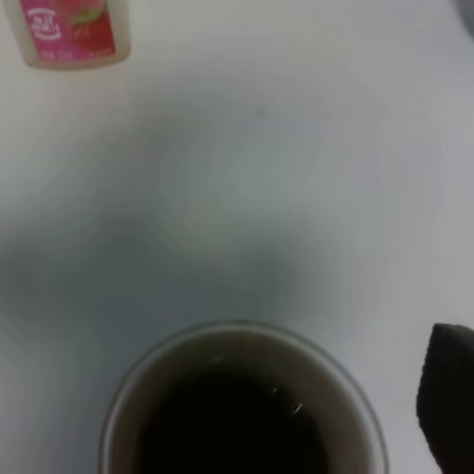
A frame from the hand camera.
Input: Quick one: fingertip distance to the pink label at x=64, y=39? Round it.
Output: 0.23 m
